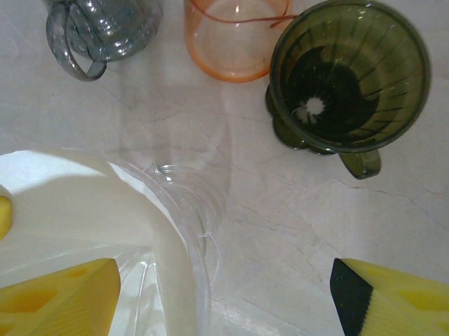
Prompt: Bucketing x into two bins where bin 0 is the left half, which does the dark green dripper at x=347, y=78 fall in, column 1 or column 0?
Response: column 1

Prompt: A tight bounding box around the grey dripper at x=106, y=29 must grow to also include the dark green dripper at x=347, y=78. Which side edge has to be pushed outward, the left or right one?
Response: right

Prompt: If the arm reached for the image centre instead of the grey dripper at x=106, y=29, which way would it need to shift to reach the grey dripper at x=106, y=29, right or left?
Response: left

